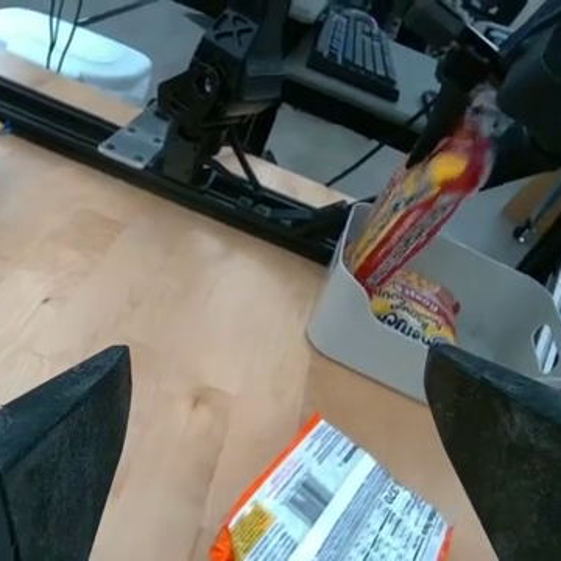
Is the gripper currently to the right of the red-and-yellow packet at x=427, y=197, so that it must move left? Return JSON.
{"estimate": false}
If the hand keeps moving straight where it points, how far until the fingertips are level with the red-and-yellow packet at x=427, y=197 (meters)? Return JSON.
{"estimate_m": 0.253}
